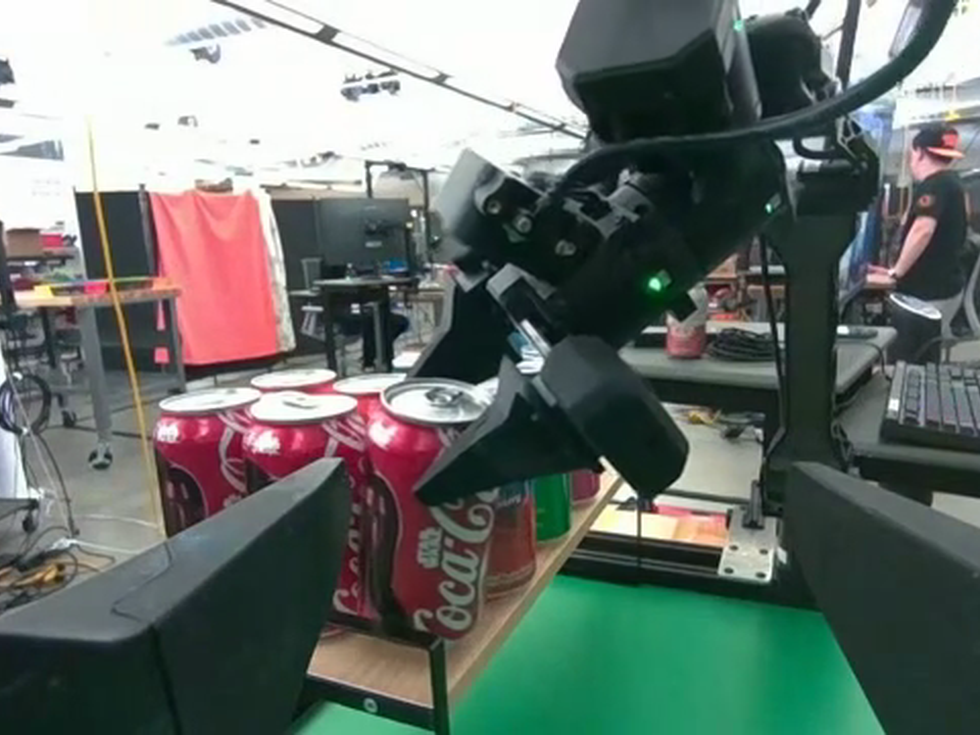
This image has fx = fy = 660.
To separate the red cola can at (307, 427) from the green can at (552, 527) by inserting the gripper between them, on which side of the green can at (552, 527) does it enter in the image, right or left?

Left

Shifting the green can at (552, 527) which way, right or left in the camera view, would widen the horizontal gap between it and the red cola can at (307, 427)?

Right

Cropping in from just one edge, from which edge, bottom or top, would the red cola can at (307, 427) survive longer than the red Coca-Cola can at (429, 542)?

Bottom

